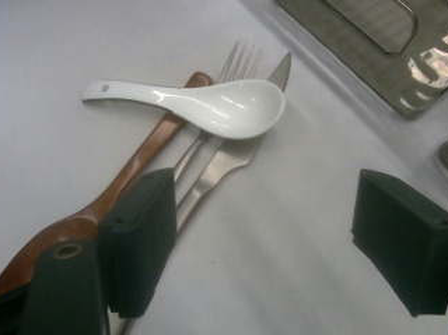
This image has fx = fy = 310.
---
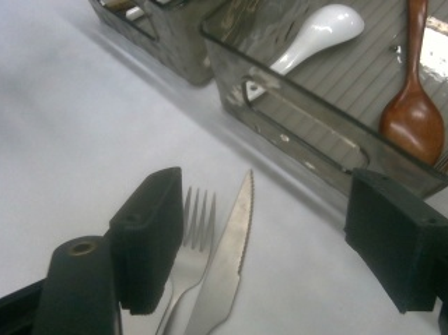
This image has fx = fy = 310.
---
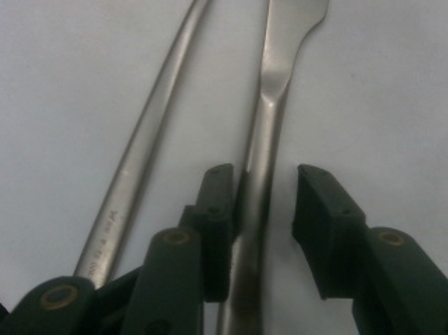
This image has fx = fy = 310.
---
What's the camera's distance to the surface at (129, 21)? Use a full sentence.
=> Measured from the camera, the surface at (129, 21) is 111 mm away.
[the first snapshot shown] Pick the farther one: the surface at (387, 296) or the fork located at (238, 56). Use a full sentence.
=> Between the surface at (387, 296) and the fork located at (238, 56), the object deeper in the scene is the fork located at (238, 56).
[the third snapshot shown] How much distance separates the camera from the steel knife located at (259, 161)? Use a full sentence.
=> Seen from the camera, the steel knife located at (259, 161) lies at a depth of 110 mm.
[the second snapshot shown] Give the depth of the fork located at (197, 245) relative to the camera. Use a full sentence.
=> The camera depth at the fork located at (197, 245) is 199 mm.
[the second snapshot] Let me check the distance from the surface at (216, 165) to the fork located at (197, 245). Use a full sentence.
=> A string stretched from the surface at (216, 165) to the fork located at (197, 245) would measure 58 mm.
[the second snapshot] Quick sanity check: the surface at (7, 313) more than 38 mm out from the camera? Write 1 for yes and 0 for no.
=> 1
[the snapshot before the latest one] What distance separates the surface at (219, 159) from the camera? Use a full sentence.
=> Judging by eye, the surface at (219, 159) is 223 mm from the camera.
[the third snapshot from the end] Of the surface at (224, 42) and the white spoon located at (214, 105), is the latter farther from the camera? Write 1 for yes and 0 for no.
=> 0
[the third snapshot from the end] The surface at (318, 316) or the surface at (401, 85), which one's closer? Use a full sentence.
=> In the depth comparison of the surface at (401, 85) and the surface at (318, 316), the closer one is the surface at (318, 316).
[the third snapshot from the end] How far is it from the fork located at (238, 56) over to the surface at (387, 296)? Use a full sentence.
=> The distance of the fork located at (238, 56) from the surface at (387, 296) is about 182 mm.
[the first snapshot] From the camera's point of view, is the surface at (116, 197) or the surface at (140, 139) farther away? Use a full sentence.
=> Given the surface at (140, 139) and the surface at (116, 197), the farther one from the lens is the surface at (140, 139).
